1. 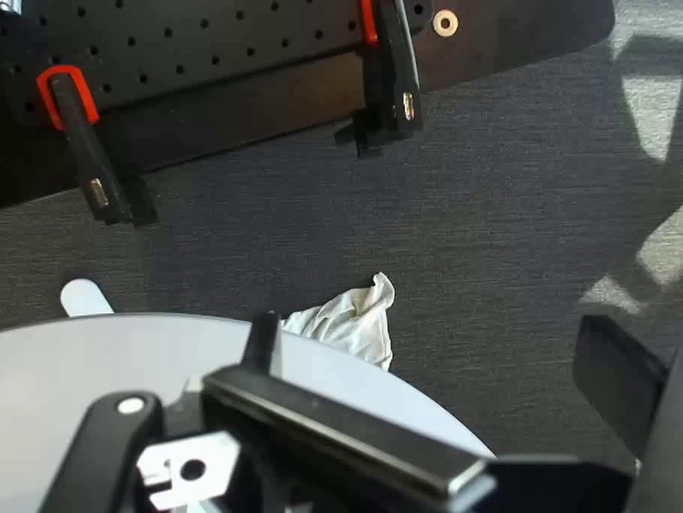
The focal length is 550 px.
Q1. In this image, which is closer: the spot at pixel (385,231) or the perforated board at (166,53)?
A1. perforated board at (166,53)

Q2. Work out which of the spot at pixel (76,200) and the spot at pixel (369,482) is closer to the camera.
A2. spot at pixel (369,482)

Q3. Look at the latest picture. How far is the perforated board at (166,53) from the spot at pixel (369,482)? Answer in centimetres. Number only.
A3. 38

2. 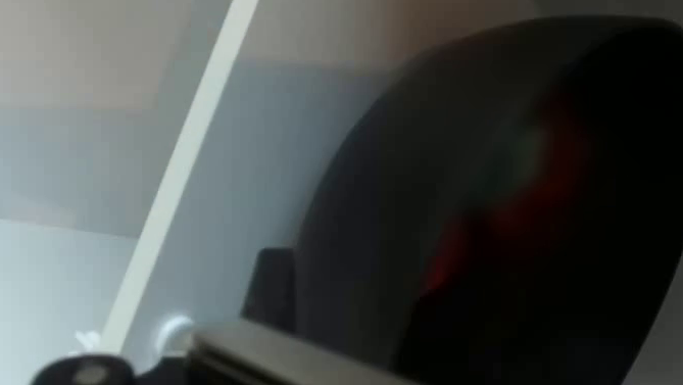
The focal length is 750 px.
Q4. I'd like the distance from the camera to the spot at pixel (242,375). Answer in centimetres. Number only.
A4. 11

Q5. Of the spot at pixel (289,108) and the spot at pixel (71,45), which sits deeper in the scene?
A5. spot at pixel (71,45)

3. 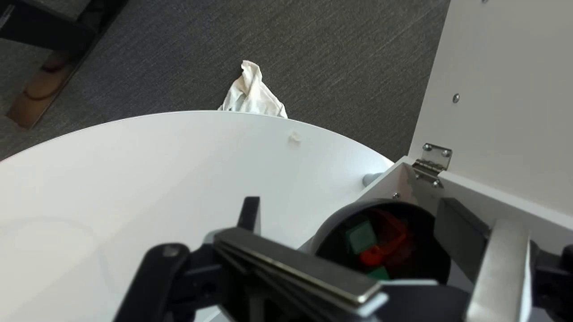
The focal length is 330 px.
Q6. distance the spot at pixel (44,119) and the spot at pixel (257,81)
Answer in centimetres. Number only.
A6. 70

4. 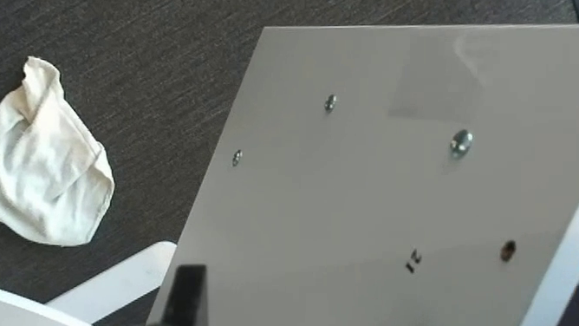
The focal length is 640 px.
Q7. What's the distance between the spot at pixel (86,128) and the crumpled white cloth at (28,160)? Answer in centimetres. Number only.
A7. 12

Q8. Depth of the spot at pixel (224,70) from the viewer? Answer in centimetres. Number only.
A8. 124

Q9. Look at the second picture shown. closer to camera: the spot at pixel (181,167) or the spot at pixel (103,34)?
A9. spot at pixel (181,167)

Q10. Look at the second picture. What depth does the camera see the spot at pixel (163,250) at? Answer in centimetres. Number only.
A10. 20

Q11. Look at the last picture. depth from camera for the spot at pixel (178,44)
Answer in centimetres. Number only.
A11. 120

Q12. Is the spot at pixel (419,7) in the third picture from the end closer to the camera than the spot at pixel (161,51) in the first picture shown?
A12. Yes

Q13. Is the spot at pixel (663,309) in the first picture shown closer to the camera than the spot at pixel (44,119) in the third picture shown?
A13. No

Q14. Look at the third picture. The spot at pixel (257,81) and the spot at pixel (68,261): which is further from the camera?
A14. spot at pixel (257,81)

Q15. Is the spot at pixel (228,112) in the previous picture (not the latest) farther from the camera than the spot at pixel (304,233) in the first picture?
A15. No

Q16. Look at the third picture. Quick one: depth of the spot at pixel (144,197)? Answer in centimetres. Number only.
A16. 42

